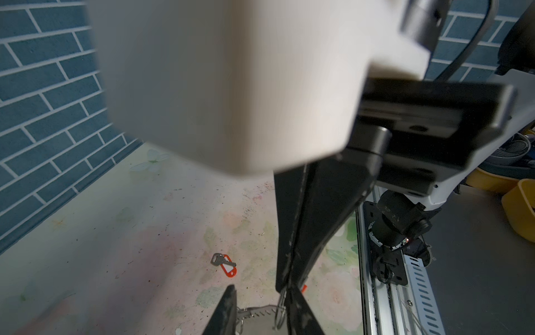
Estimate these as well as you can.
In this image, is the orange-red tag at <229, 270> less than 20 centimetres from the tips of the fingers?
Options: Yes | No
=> No
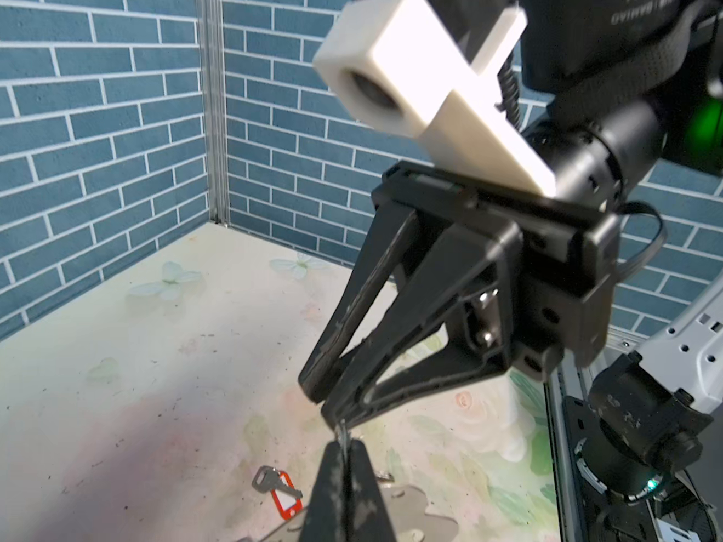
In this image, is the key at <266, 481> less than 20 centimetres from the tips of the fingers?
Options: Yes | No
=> No
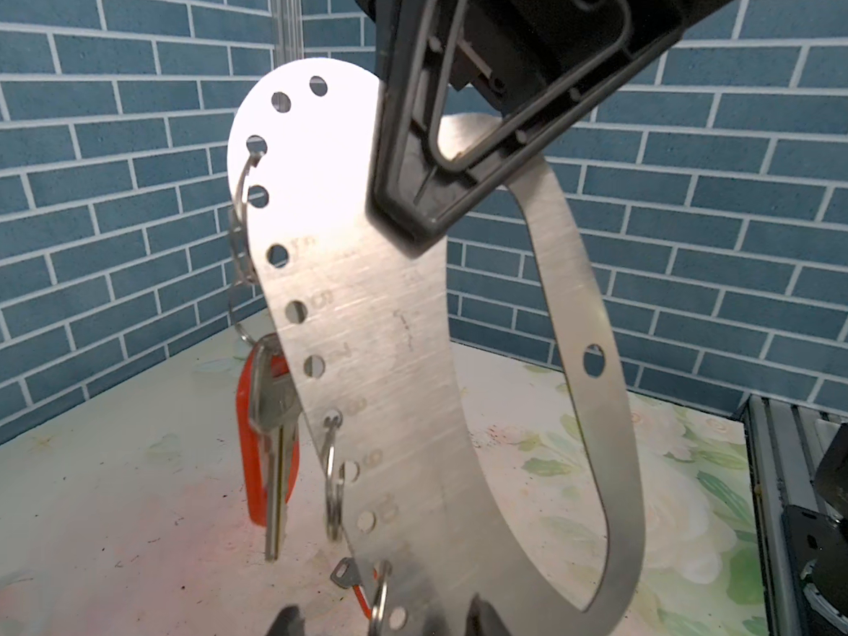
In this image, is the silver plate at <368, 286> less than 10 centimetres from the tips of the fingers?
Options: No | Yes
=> Yes
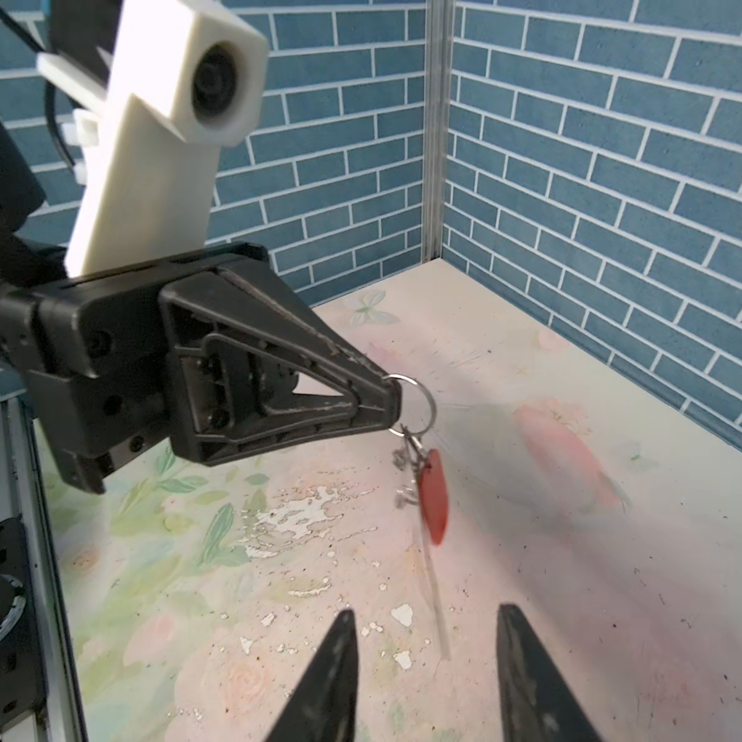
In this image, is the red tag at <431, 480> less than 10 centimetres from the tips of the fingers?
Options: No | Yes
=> Yes
